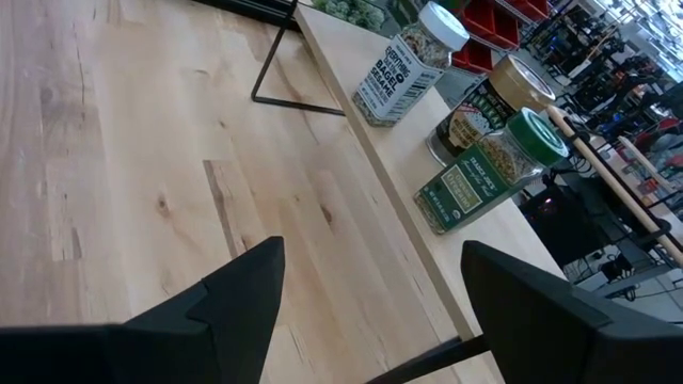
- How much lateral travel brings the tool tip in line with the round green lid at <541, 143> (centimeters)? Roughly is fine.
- 12 cm to the right, roughly.
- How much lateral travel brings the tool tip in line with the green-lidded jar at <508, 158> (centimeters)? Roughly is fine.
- 10 cm to the right, roughly.
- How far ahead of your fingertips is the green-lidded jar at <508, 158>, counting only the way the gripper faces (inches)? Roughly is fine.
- That'd be 5 in.
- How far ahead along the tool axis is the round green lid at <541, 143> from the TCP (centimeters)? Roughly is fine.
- 12 cm more.
